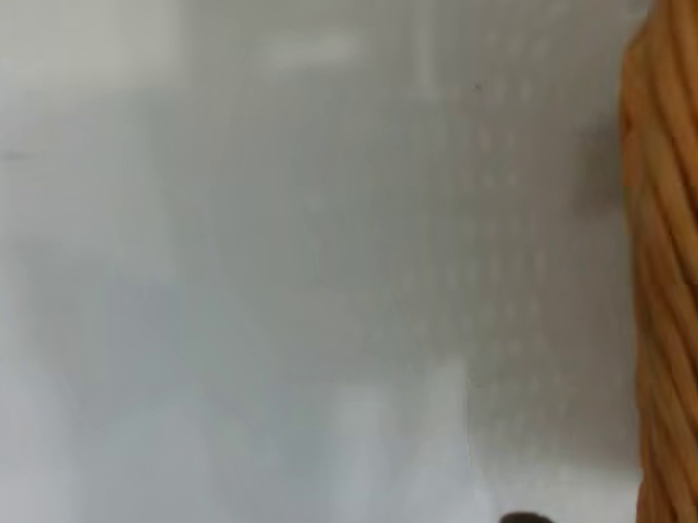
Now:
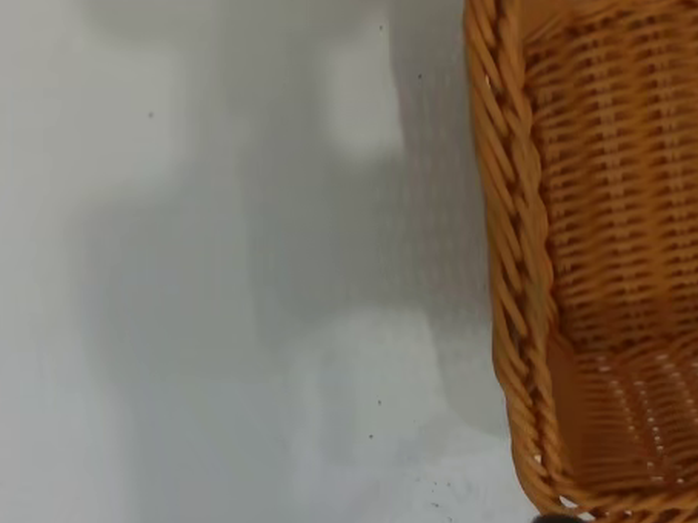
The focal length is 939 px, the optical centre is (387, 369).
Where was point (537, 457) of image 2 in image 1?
out of view
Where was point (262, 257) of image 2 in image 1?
[238, 359]
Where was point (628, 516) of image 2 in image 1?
out of view
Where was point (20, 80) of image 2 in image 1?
out of view
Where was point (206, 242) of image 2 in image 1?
[151, 338]
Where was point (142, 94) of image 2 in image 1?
[37, 110]
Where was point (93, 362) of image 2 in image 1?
out of view
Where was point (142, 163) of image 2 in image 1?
[42, 220]
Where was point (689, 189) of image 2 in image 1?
out of view
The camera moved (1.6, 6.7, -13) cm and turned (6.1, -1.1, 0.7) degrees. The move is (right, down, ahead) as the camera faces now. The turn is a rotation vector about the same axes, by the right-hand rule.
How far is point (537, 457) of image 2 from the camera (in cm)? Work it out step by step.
Match in image 1: out of view, so can't triangulate
Depth by eye ≈ 30.6 cm
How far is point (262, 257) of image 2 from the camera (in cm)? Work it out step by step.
Match in image 1: (238, 359)
Lens distortion: small
Corrected for the turn = (238, 359) rotated by (-6.1, 1.1, -0.7) degrees = (256, 461)
Parallax in y = 461 − 257 = 204 px
Pixels from centre = 461 − 369 = 92 px
Depth = (focal length × move down − pixels from centre × move ahead) / parallax = (939 × 6.7 − 92 × (-13)) / 204 = (6291.3 − (-1196)) / 204 = 7487.3 / 204 = 36.7 cm
